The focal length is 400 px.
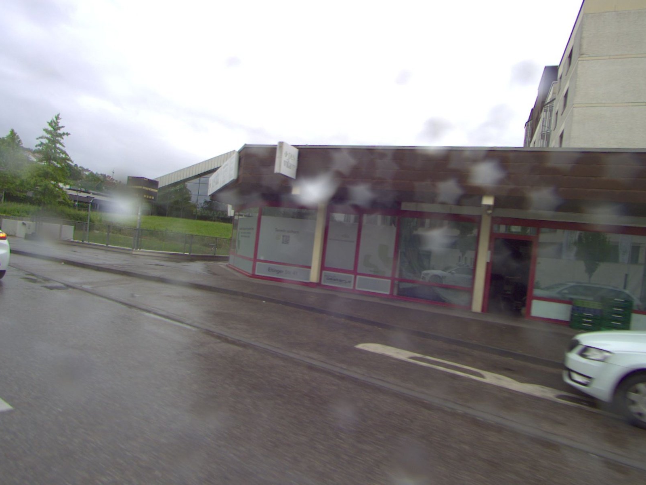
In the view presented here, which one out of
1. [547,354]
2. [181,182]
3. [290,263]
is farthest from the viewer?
[181,182]

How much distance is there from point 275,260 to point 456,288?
611 centimetres

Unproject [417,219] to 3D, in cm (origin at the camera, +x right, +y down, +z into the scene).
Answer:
(293, -68, 1230)

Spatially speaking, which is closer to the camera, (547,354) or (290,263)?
(547,354)

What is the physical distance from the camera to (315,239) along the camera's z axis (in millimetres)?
13188

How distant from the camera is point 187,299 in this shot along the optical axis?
8.85 metres

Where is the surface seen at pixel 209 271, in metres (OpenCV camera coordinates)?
(-4.38, 1.08, 15.47)

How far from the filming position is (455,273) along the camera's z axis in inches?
463

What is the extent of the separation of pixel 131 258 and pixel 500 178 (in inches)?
576

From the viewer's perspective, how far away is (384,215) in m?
12.6

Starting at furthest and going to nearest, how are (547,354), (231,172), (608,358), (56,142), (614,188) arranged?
(56,142)
(231,172)
(614,188)
(547,354)
(608,358)

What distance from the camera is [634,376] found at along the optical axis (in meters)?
4.40

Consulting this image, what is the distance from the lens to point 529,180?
29.7 ft

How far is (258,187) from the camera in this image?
12768 millimetres

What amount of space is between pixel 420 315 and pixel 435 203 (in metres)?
3.94

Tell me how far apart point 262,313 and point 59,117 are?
43.9 metres

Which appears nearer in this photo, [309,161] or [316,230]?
[309,161]

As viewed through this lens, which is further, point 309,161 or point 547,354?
point 309,161

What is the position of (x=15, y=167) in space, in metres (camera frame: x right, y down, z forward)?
(-48.75, -11.33, 64.21)

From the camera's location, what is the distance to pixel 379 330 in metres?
7.96

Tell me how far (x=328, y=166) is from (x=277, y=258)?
427 cm

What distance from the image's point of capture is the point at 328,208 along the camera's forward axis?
13294 mm

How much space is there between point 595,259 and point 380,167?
244 inches
